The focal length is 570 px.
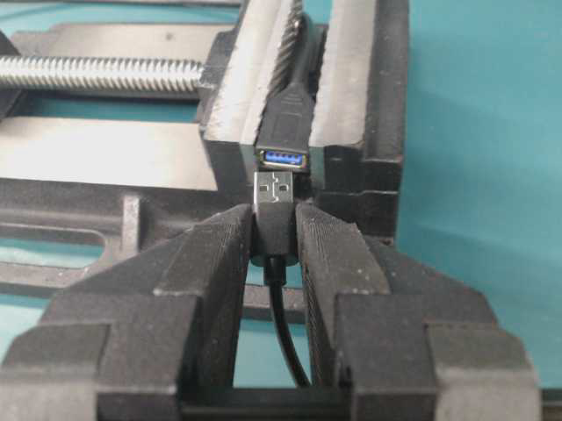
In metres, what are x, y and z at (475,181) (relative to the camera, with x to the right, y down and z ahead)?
(0.086, -0.016, 0.249)

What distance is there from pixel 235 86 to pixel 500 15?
0.200 meters

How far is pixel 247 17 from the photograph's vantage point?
0.237 metres

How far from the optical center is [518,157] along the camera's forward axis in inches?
10.11

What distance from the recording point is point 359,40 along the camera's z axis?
22.0cm

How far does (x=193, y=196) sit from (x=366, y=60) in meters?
0.084

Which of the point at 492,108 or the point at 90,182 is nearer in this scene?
the point at 90,182

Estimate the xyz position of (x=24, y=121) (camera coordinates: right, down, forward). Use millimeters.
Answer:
(-112, -43, 252)

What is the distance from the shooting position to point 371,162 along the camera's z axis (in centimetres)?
19.2

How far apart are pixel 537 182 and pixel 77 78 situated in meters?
0.206

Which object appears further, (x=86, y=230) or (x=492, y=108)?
(x=492, y=108)

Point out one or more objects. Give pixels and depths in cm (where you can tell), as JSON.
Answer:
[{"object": "USB cable", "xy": [274, 229]}, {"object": "fixed female connector", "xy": [284, 155], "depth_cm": 19.4}]

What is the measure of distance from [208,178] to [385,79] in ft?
0.255

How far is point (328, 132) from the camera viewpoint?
190 mm

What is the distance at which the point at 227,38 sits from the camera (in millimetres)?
243

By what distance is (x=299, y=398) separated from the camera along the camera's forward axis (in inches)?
3.06

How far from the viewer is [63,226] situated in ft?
0.791

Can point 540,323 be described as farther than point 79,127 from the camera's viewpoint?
No
